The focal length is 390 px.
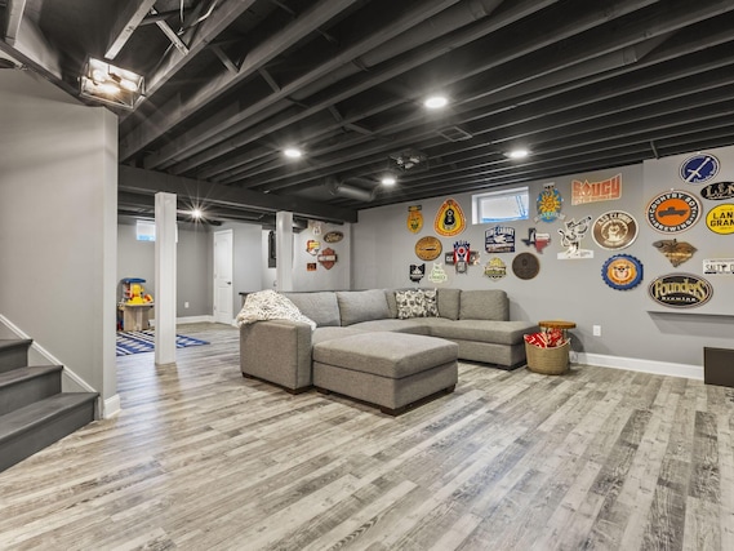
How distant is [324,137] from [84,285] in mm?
2312

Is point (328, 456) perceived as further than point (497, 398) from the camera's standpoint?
No

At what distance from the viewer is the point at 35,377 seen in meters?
2.62

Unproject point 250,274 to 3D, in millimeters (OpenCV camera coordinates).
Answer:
(-2543, -27, 8492)

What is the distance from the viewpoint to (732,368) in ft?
11.8

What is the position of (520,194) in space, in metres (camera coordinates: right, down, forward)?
(2.11, -1.11, 5.26)

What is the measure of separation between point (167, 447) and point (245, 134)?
2650 mm

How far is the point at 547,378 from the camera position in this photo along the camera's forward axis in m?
4.02

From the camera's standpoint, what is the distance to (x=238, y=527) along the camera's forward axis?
1.65m

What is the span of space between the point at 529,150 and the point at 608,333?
240cm

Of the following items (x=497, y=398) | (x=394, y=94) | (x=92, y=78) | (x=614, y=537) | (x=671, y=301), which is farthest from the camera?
(x=671, y=301)

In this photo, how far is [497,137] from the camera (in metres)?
3.59

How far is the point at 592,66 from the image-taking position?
232 centimetres

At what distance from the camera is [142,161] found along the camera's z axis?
461cm

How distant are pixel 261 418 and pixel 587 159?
4161 millimetres

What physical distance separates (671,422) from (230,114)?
411 cm

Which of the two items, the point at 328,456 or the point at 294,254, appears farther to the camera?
the point at 294,254

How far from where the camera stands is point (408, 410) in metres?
3.04

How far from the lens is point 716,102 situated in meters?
2.83

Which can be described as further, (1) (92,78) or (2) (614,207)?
(2) (614,207)

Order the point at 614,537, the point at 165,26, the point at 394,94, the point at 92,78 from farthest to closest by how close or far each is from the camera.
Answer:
the point at 394,94, the point at 92,78, the point at 165,26, the point at 614,537

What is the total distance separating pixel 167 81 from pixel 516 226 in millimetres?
4294

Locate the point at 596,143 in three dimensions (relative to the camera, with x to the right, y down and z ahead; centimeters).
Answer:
(224, -128, 373)
